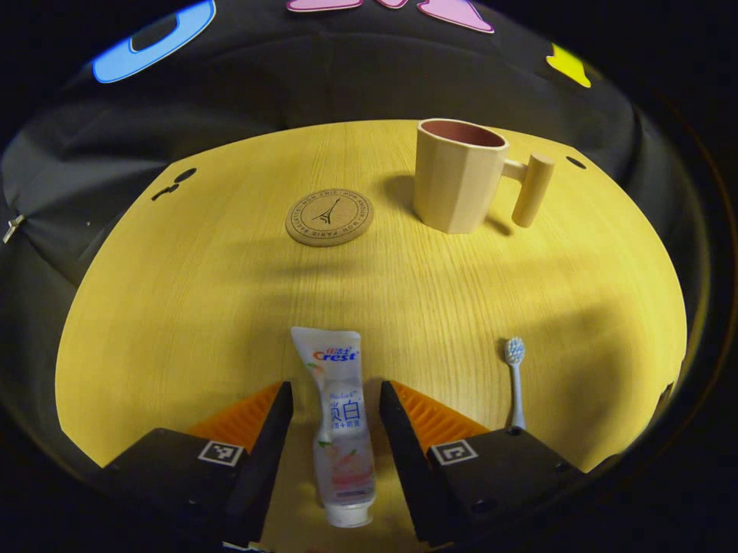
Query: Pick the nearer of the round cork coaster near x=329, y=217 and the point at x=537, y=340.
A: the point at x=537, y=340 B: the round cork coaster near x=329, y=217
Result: A
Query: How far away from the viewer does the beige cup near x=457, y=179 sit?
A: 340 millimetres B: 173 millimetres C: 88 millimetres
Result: B
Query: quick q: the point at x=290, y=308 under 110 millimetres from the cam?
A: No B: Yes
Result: A
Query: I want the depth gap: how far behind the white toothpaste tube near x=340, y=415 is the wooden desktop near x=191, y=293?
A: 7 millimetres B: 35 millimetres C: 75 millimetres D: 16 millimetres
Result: C
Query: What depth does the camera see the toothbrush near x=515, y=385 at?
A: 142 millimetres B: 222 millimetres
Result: A
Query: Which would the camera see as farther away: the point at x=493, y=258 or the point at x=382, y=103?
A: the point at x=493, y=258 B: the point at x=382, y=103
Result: B
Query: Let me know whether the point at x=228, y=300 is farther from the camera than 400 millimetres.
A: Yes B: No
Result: B
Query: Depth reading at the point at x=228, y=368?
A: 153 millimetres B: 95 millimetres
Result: A
